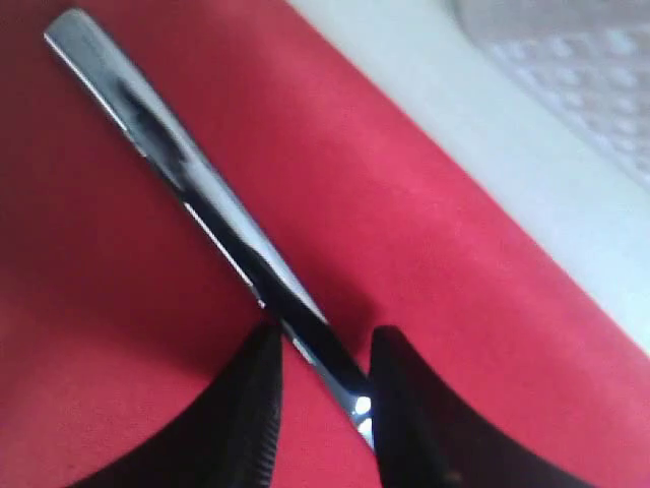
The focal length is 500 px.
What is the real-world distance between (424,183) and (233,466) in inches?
2.94

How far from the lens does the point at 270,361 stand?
3.93 inches

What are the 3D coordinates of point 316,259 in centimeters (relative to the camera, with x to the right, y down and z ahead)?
(-0.1, 0.8, 11.6)

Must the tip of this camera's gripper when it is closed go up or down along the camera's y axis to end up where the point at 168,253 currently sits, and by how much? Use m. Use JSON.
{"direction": "up", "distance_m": 0.027}

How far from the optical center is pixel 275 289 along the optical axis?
0.372 ft

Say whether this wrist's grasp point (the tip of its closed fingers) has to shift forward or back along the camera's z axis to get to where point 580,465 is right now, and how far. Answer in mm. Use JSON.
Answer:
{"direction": "forward", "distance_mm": 26}

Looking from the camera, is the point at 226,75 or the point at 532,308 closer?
the point at 226,75

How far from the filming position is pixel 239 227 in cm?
10.9

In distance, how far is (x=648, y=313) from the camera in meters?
0.142

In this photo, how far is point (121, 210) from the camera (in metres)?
0.104

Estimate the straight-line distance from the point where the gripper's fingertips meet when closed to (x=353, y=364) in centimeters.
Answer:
0.6

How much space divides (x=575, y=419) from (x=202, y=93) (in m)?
0.131

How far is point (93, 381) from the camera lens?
11.2 cm

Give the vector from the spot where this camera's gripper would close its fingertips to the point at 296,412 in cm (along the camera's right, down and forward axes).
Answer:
(-0.8, 1.3, 0.4)

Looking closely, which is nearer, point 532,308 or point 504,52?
point 504,52

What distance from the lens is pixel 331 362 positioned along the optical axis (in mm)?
121

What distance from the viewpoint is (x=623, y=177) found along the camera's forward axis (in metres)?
0.130

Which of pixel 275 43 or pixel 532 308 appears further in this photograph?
pixel 532 308

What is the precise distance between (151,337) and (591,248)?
112 mm

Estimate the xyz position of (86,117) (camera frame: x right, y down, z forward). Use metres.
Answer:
(-0.046, -0.021, 0.098)

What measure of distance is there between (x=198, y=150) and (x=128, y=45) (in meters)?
0.024

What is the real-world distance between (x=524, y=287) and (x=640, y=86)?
5.9 cm

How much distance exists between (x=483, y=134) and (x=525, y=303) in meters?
0.045

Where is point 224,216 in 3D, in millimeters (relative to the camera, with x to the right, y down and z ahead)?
(-21, -2, 107)

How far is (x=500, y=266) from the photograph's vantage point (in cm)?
12.6
